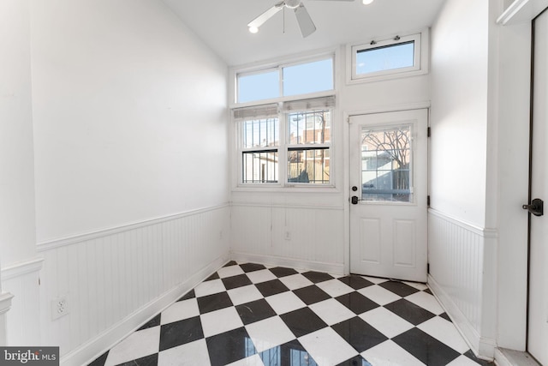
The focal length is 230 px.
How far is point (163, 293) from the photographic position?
2.20 m

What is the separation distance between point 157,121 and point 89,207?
952 millimetres

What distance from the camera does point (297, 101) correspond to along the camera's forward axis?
9.93ft

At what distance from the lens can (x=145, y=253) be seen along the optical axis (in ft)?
6.64

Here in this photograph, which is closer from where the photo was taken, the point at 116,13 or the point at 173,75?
the point at 116,13

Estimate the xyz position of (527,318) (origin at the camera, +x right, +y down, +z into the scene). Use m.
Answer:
(1.68, 0.89, 1.49)

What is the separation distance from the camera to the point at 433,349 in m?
1.63

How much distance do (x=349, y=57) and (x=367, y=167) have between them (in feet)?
4.61

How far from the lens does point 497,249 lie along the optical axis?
5.02 ft

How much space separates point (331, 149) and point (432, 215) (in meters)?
1.35

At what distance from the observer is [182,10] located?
7.47 ft

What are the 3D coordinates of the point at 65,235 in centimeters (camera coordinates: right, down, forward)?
(-133, 33, 144)

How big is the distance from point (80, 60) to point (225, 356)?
2255 mm

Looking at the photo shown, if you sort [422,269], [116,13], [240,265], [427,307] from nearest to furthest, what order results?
[116,13] → [427,307] → [422,269] → [240,265]

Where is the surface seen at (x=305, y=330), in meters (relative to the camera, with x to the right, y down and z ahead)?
(0.25, 1.20, 1.84)

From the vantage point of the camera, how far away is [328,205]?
2951mm

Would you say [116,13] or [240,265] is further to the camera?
[240,265]

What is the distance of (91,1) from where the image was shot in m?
1.58

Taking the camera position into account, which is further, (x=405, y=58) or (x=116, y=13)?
(x=405, y=58)

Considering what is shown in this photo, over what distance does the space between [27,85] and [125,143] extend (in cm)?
70

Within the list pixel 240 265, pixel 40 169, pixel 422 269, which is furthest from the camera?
pixel 240 265

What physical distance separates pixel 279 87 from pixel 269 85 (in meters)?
0.19

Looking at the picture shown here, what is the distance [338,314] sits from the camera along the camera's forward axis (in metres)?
2.05
